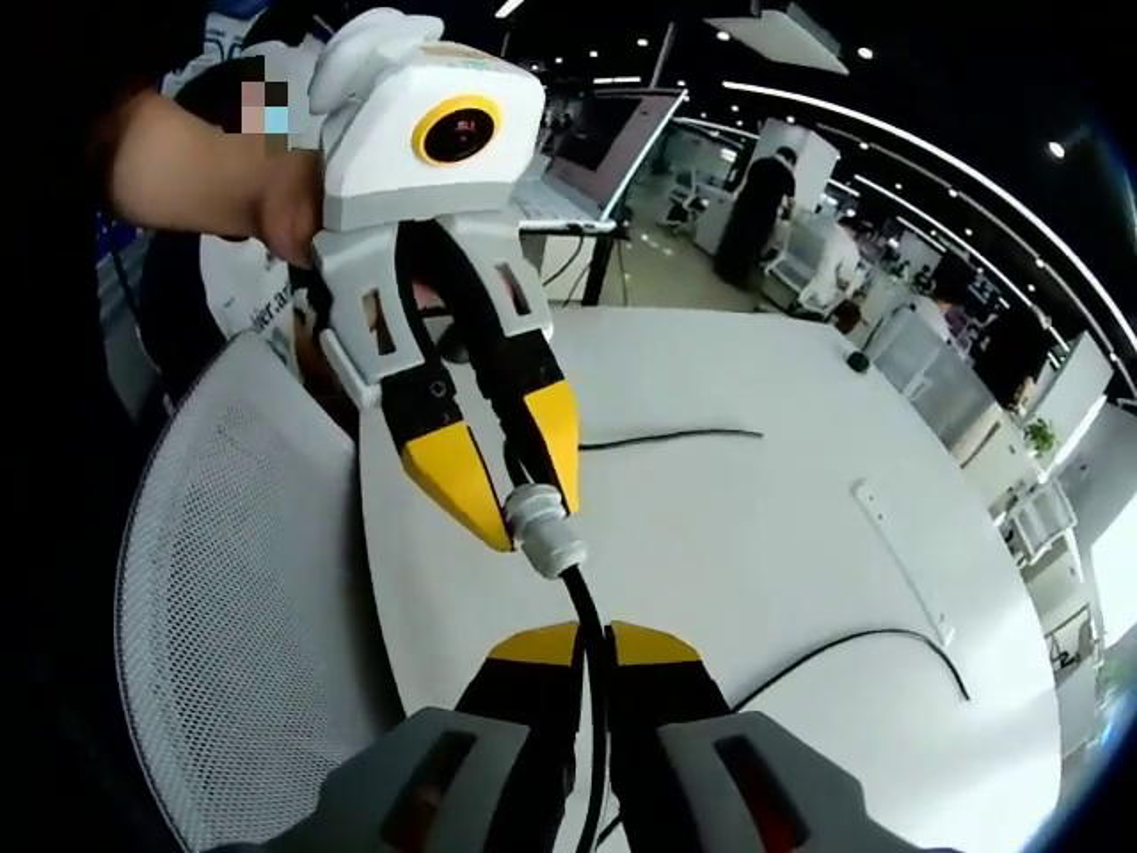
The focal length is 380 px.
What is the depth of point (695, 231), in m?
3.408
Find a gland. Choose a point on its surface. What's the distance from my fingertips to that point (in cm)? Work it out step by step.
Where the fingertips would meet: pixel (594, 612), depth ~ 12.5 cm
Gland: pixel (537, 519), depth ~ 11.8 cm
Forward = object depth - fingertip depth = 11.8 - 12.5 = -0.7 cm
Right of the fingertips ~ -1.9 cm
Down from the fingertips ~ -3.7 cm
Distance = sqrt(forward**2 + right**2 + down**2) = sqrt((-0.7)**2 + (-1.9)**2 + (-3.7)**2) = 4.2 cm
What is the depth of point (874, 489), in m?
0.446
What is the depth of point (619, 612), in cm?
27.1
